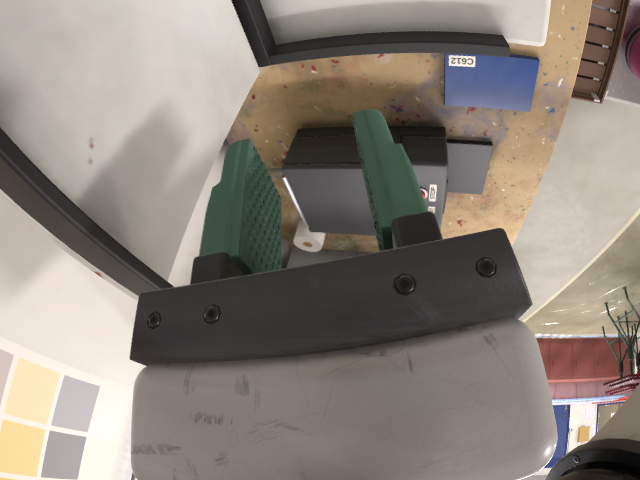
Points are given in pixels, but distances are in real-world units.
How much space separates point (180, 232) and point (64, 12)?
0.17m

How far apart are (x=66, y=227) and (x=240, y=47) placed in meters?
0.28

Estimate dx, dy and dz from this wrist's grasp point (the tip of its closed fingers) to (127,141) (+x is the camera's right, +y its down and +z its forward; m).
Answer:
(-0.116, -0.028, 0.040)

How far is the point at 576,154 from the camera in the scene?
132.7 cm

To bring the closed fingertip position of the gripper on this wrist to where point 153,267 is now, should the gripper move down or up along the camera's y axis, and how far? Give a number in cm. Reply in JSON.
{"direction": "down", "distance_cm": 5.1}

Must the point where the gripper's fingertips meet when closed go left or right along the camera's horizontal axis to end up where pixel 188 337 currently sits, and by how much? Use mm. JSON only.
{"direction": "left", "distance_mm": 27}

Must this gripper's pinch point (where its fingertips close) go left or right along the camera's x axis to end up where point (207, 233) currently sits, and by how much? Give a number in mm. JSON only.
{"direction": "left", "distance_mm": 31}

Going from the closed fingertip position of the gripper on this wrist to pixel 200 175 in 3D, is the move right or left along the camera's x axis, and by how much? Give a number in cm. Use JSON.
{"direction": "left", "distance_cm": 9.4}

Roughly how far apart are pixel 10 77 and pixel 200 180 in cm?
17.0

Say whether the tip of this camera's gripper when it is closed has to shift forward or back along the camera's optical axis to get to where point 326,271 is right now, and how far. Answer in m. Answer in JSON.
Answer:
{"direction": "back", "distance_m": 0.058}

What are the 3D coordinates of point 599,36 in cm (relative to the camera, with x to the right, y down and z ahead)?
(93.7, -68.2, 62.3)

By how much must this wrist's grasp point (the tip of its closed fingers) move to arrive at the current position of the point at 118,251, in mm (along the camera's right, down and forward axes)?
(-91, 38, 2)

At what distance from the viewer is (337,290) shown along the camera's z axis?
6.6 centimetres

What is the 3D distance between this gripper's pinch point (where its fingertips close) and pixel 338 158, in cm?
40.9

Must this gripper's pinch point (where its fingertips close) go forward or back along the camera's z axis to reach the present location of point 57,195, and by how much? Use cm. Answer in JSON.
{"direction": "back", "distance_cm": 3.2}

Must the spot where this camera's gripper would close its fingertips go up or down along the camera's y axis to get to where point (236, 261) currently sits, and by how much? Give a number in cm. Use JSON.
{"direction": "down", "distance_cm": 3.9}

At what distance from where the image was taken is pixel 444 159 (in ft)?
1.54

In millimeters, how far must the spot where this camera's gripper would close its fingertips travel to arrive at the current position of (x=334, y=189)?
435

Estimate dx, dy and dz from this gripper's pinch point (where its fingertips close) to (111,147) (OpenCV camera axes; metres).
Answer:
(-0.119, -0.021, 0.028)

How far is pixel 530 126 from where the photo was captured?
452mm
